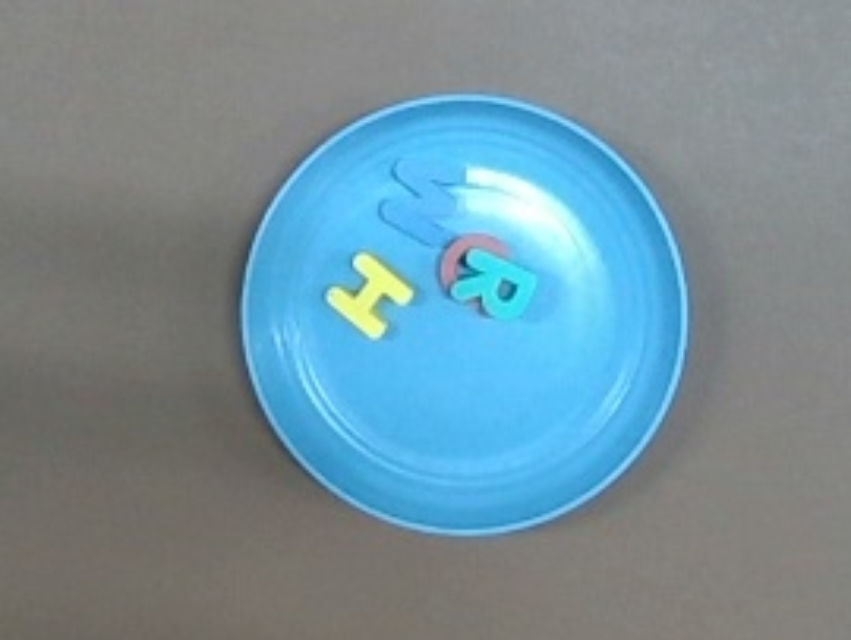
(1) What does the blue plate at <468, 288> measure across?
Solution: 19.6 centimetres
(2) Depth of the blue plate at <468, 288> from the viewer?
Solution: 55.0 centimetres
